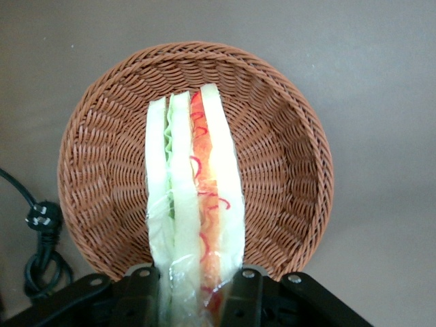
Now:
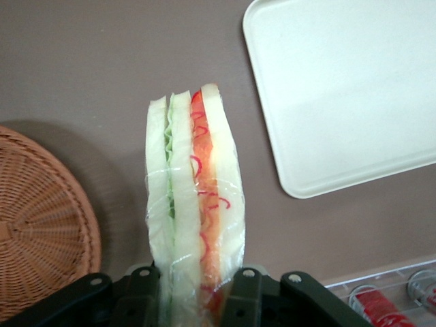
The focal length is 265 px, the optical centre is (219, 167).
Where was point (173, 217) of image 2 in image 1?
moved
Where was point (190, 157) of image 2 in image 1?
moved
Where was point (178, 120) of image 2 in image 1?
moved
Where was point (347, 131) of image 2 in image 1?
out of view
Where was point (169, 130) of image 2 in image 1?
moved
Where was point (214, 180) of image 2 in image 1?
moved
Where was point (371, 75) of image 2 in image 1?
out of view
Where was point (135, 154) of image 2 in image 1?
[350, 99]
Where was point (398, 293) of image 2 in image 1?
out of view
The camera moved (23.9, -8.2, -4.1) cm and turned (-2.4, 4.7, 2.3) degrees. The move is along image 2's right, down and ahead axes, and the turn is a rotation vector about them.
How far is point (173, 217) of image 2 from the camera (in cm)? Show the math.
In image 1: it moved, so can't triangulate
Depth ≈ 12.7 cm
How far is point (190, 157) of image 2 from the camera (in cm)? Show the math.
In image 1: it moved, so can't triangulate
Depth ≈ 14.0 cm
